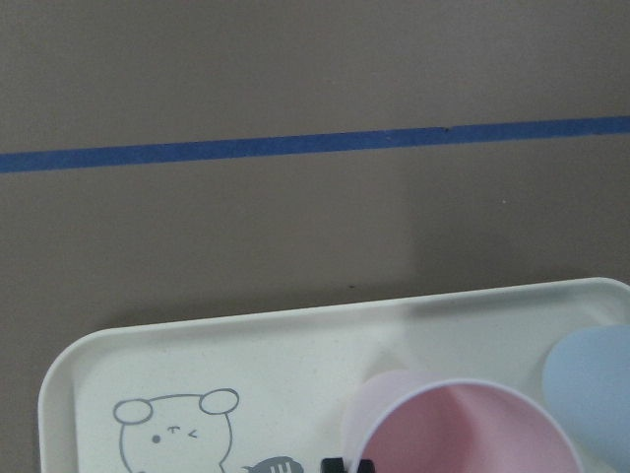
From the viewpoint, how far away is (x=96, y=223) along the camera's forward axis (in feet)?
0.753

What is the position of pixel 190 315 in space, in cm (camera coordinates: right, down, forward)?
(-6.2, 3.8, 22.9)

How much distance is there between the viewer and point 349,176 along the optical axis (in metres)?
0.241

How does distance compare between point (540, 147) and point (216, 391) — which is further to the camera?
point (540, 147)

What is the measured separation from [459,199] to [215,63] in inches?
5.83

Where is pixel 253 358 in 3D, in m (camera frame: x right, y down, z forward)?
(-0.031, 0.059, 0.227)

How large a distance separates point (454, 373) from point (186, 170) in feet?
0.564

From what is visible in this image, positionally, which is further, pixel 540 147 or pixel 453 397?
pixel 540 147

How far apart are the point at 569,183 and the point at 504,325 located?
8.6 centimetres

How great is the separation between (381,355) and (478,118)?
0.451 feet

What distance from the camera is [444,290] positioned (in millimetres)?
239

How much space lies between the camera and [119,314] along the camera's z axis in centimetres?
22.6

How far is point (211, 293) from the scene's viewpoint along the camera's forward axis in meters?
0.230

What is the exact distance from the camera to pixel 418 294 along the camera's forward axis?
0.238m

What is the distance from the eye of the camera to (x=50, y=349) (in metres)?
0.222

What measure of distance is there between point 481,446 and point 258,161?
176mm

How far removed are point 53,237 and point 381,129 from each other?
0.578 ft

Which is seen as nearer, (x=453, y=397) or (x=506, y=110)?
(x=453, y=397)

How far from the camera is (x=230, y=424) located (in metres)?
0.224

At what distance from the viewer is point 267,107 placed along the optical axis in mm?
241

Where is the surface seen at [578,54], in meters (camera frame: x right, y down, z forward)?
(0.148, -0.104, 0.257)
